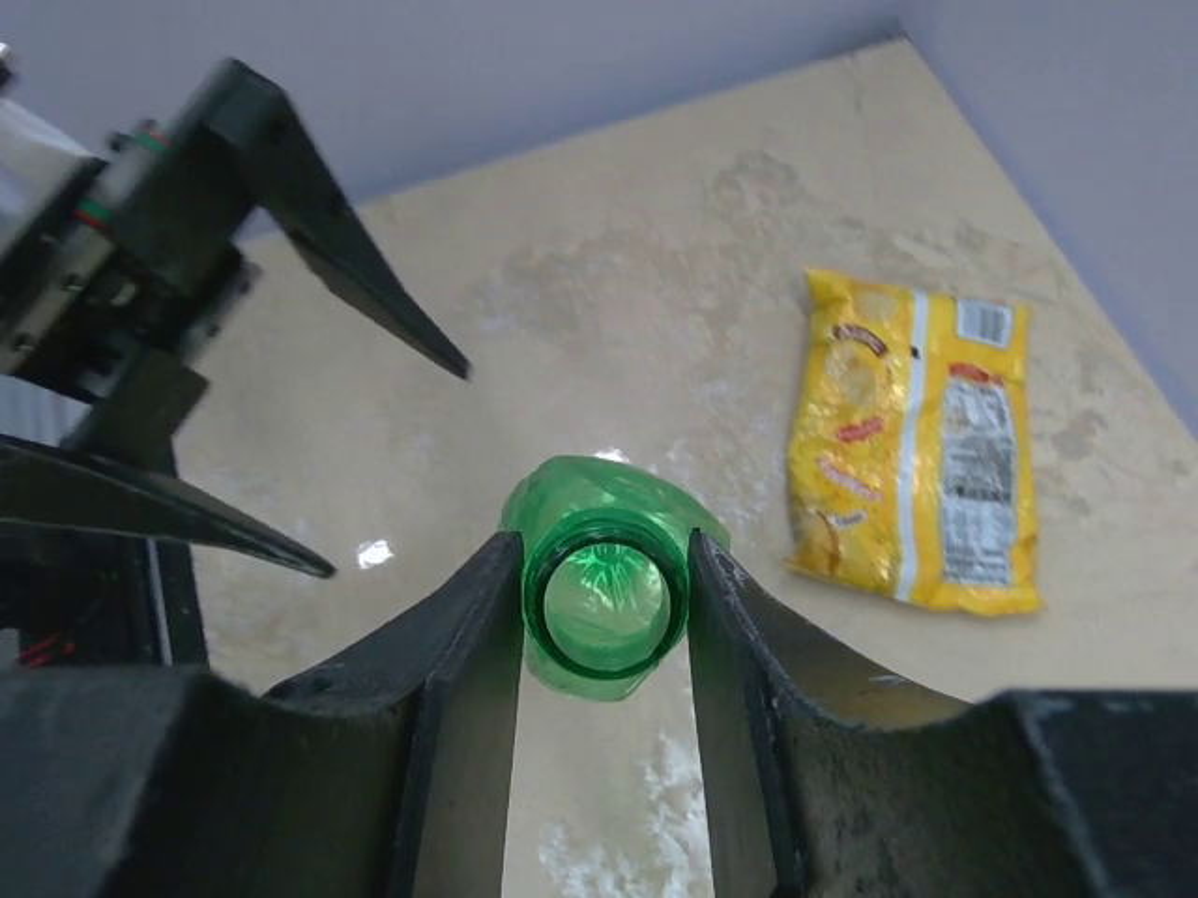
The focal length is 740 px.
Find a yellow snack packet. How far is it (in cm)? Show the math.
Pixel: (912, 504)
Opposite edges: (914, 290), (914, 603)
Size in the image = 603 - 290 = 313 px
Actual size ≈ 22.0 cm
Distance = focal length × actual size / size in the image = 740 × 22.0 / 313 = 52.0 cm
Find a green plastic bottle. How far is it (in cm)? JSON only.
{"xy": [605, 528], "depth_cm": 14.3}
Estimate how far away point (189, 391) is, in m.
0.268
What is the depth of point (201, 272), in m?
0.235
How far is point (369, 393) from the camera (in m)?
0.559
